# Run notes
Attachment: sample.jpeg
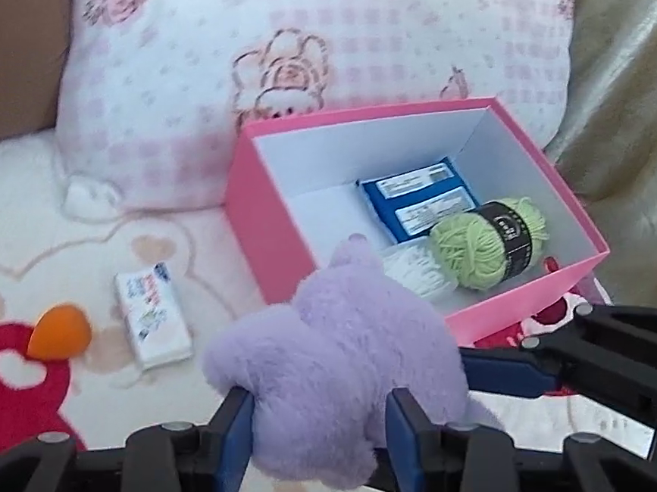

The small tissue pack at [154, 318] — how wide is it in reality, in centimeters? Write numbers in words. Five centimetres.
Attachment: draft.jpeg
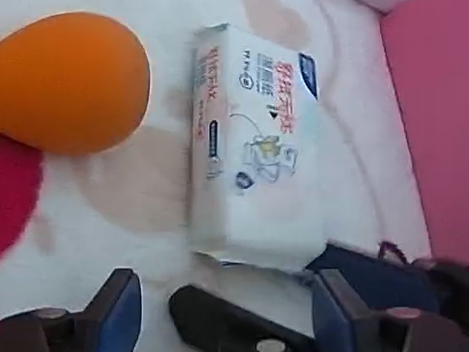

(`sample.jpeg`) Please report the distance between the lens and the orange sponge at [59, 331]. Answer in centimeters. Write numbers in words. Thirty-nine centimetres.
